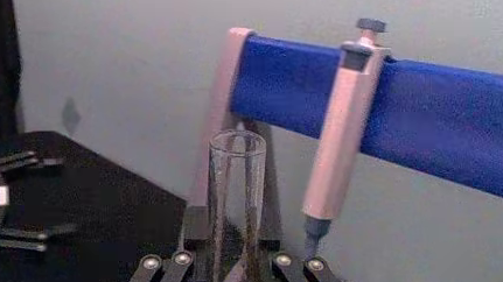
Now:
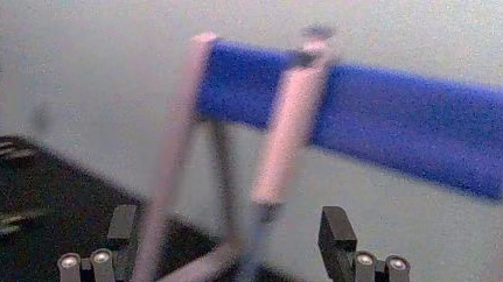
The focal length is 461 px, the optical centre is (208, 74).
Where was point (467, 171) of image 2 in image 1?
out of view
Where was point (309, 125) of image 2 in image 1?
[360, 131]
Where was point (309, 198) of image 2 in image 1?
[357, 198]
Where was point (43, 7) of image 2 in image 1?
[67, 1]
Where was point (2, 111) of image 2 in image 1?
[34, 106]
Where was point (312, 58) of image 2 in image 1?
[361, 57]
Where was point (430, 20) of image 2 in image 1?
[492, 2]
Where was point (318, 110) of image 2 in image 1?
[369, 114]
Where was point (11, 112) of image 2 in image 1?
[42, 107]
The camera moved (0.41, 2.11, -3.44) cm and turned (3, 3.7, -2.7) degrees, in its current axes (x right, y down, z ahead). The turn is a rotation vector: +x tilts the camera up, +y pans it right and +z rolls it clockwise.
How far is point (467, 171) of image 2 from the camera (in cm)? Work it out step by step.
In image 1: out of view, so can't triangulate
Estimated depth ≈ 28.3 cm
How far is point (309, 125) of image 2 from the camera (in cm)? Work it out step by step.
In image 1: (360, 131)
Lens distortion: small
With the camera's turn undone = (360, 131) rotated by (-3, -3.7, 2.7) degrees = (325, 161)
Disparity in y = 161 - 125 = 36 px
Pixels from centre = 161 - 74 = 87 px
Depth = (focal length · move down - pixels from centre · move ahead) / disparity = (461 · 2.11 - 87 · (-3.44)) / 36 = (972.71 - (-299.28)) / 36 = 1271.99 / 36 = 35.3 cm
